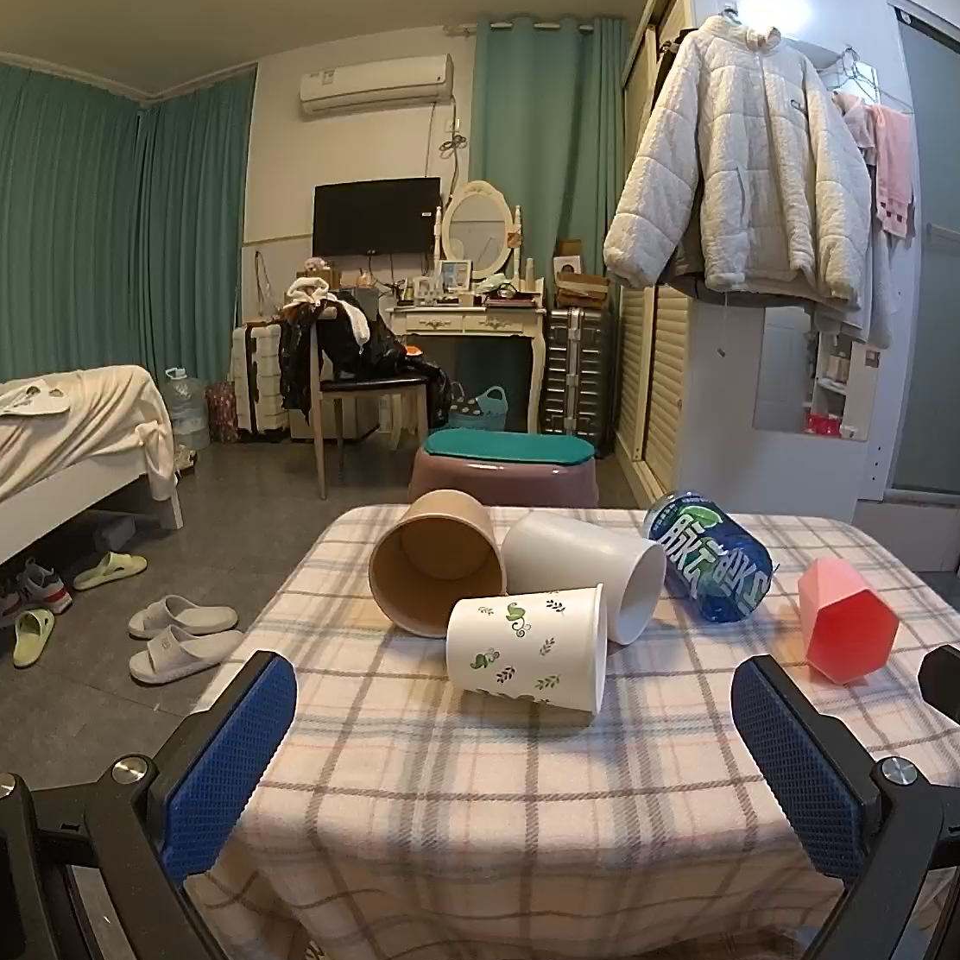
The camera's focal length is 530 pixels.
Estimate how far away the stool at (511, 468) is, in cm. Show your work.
Actual size ~ 32.1 cm
Endpoints: (414, 462), (595, 474)
Apparent size = sqrt((595 - 414)**2 + (474 - 462)**2) = 181 px
Depth = focal length * actual size / apparent size = 530 * 32.1 / 181 = 94.0 cm
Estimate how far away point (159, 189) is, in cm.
259.2
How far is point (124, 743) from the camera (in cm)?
75.6
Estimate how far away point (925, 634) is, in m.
0.333
